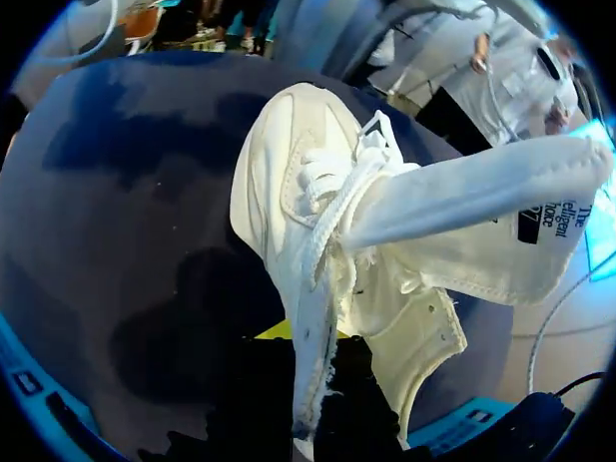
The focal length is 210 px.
Question: For this photo, is the spot at (227, 179) or the spot at (260, 108) closer to the camera? Reply in plain English.
Answer: It's the spot at (227, 179).

Question: For this photo, is the spot at (169, 271) or the spot at (187, 181) closer to the camera? Reply in plain English.
Answer: It's the spot at (169, 271).

Question: For this photo, is the spot at (201, 235) or the spot at (475, 322) closer to the camera? Reply in plain English.
Answer: It's the spot at (201, 235).

